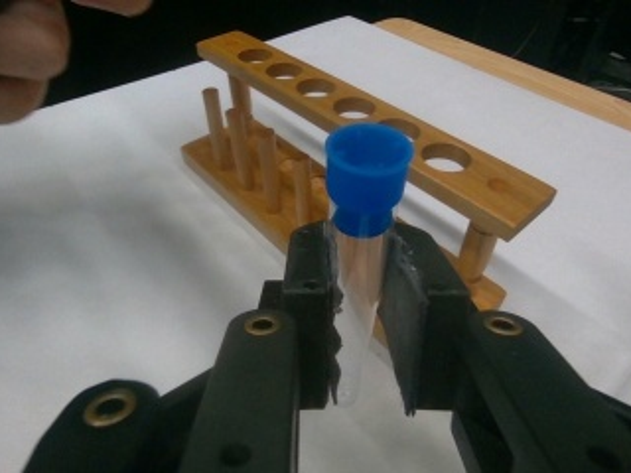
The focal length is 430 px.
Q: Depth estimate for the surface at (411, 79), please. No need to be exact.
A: Looks like 43 centimeters.
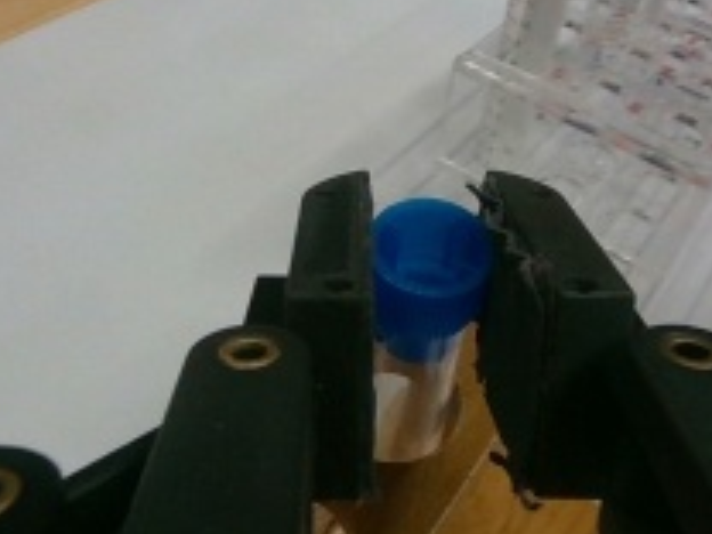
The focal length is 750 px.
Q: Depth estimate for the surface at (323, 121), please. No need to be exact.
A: Looks like 30 centimeters.
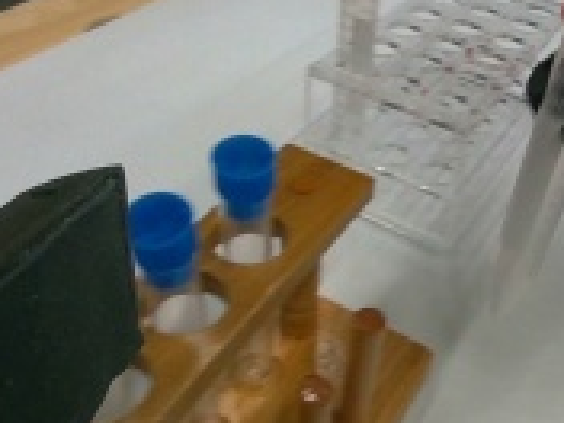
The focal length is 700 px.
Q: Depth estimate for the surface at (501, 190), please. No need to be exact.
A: Looks like 36 centimeters.
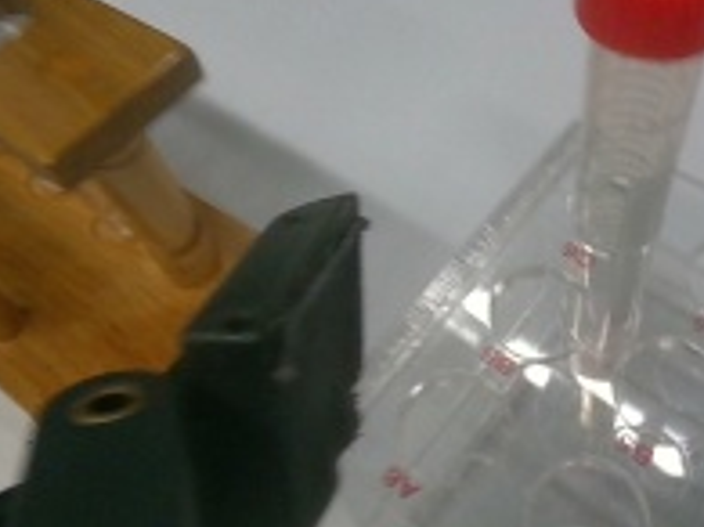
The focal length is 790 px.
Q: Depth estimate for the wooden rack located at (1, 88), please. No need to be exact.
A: Looks like 16 centimeters.
